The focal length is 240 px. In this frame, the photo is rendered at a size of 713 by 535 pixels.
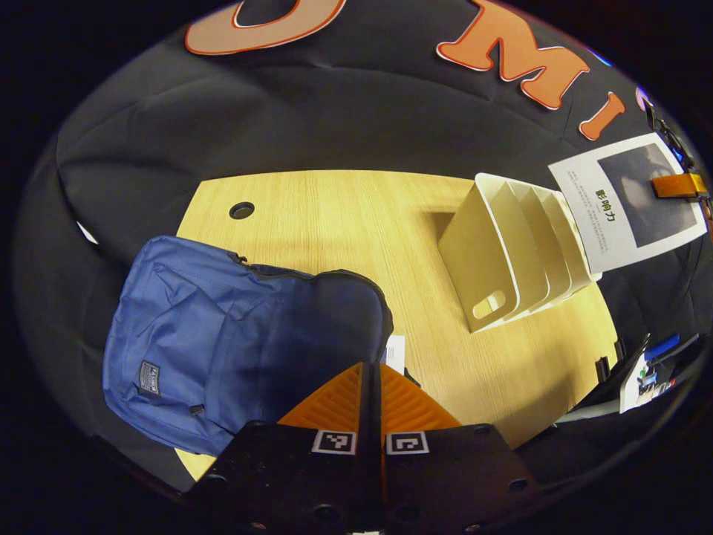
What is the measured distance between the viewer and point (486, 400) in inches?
11.63

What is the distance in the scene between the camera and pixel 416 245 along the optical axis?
0.47m

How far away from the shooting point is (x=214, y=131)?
1.152 ft

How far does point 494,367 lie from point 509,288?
0.18m

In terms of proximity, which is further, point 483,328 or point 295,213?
point 295,213

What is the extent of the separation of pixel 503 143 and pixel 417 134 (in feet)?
0.85

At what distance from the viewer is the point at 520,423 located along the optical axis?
0.868ft

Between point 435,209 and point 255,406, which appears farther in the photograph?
point 435,209

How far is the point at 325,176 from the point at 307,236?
0.729 ft

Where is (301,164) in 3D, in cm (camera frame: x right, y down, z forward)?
(-13.6, -28.8, 52.6)

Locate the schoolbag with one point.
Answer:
(219, 342)

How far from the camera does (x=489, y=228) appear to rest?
31.4 centimetres

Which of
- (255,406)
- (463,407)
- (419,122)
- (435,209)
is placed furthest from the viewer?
(435,209)

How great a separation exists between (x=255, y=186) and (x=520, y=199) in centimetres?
59.3

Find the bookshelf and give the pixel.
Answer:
(508,253)

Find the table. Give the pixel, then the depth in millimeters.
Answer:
(353, 224), 477 millimeters

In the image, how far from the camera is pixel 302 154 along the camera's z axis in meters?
0.49

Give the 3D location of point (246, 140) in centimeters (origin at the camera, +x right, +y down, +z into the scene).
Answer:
(-23.8, -31.3, 40.6)

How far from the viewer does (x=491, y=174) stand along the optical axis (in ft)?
2.04

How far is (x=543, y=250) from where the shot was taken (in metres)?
0.36
